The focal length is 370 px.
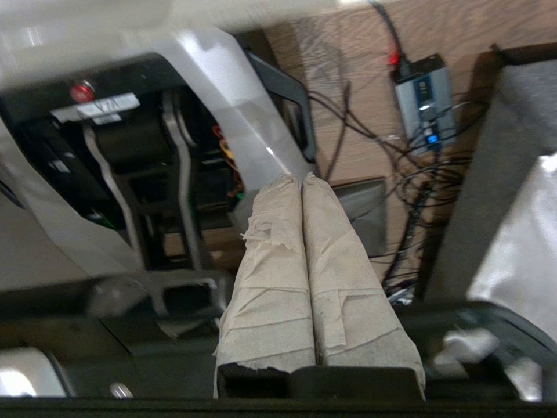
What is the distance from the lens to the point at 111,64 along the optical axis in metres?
0.462

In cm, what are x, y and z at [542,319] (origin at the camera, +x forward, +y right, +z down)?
(60.6, 42.4, 17.7)

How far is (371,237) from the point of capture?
1120mm

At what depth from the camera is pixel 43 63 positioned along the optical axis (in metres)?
0.451

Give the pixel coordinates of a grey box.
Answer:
(424, 102)

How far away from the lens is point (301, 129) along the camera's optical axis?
0.754m

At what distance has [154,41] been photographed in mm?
445

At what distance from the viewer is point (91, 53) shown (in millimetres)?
445

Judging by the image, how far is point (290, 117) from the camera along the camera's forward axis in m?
0.734

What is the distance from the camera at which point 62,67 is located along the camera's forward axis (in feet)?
1.513

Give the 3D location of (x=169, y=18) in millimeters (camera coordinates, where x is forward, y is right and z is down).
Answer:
(432, -127, -223)
